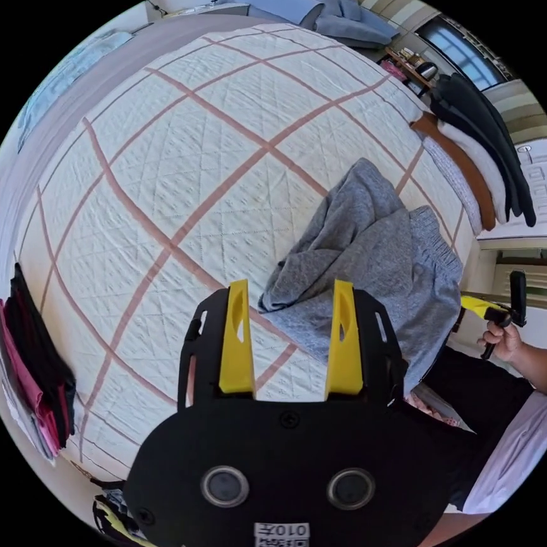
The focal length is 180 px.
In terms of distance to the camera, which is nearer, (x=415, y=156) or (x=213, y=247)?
(x=213, y=247)

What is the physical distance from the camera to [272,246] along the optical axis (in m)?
0.20

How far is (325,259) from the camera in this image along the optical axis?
194 millimetres

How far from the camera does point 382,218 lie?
0.683 ft

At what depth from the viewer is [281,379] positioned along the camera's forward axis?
0.644 feet

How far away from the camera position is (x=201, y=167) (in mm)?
184

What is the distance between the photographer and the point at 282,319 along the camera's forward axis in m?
0.18

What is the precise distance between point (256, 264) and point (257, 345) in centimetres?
9.3

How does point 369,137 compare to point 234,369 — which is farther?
point 369,137

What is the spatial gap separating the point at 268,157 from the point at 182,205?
119mm

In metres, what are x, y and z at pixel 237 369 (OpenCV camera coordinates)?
(-0.015, 0.039, 0.066)

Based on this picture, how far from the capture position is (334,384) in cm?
5.9

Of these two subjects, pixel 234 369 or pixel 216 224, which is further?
pixel 216 224

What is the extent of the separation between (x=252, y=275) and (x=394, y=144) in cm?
34.9

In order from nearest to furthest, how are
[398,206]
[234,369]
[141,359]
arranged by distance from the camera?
1. [234,369]
2. [141,359]
3. [398,206]

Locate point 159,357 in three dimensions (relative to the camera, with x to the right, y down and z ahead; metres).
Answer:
(-0.141, 0.099, 0.175)

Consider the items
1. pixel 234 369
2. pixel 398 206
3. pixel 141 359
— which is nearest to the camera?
pixel 234 369

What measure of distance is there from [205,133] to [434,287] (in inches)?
16.72

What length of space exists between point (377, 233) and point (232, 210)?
0.607ft

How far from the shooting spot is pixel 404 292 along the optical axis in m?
0.22

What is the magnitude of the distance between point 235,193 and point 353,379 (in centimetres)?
20.3

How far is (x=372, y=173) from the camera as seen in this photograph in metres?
0.20

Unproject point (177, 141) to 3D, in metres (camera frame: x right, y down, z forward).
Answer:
(-0.128, -0.175, 0.178)
